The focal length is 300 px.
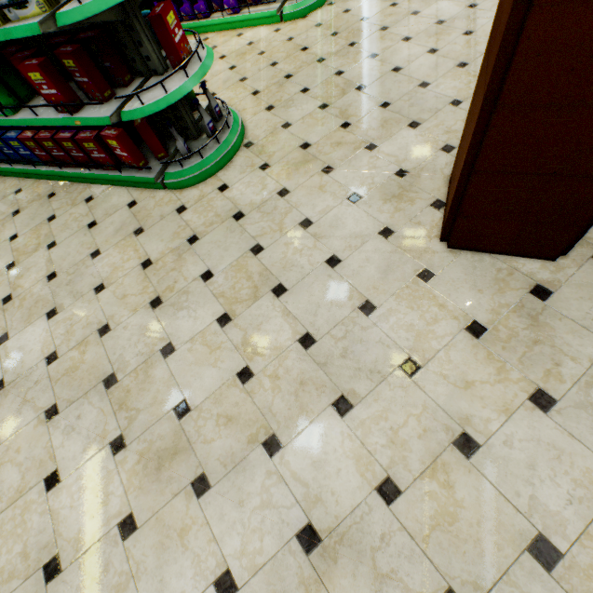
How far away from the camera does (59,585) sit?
154cm

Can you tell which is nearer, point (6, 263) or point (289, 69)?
point (6, 263)

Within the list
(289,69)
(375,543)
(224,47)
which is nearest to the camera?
(375,543)

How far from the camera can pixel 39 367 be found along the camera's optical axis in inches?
88.9

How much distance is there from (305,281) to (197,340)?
859mm

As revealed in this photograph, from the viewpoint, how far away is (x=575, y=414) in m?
1.43

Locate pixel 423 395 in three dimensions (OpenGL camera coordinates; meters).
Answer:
(0.68, -0.53, -1.61)

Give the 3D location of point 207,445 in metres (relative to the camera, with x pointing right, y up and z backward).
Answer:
(-0.52, -0.86, -1.72)

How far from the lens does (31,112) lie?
278 cm

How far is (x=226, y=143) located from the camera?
9.65 feet

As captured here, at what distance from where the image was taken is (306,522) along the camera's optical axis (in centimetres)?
145

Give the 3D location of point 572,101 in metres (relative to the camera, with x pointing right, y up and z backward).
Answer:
(1.03, 0.73, -1.11)

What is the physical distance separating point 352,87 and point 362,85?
0.11m

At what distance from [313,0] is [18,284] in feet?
17.1

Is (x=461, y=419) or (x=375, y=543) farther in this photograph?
(x=461, y=419)

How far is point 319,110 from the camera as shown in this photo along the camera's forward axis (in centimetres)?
309

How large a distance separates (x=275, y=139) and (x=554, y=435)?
3.12 metres

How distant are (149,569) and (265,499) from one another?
2.18 ft

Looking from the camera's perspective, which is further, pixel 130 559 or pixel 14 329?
pixel 14 329

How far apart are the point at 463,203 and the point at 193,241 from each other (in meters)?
2.03

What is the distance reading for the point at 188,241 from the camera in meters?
2.57

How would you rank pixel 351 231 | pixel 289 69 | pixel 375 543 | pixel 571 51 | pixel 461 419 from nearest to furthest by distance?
pixel 571 51, pixel 375 543, pixel 461 419, pixel 351 231, pixel 289 69

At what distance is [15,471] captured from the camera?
6.22ft
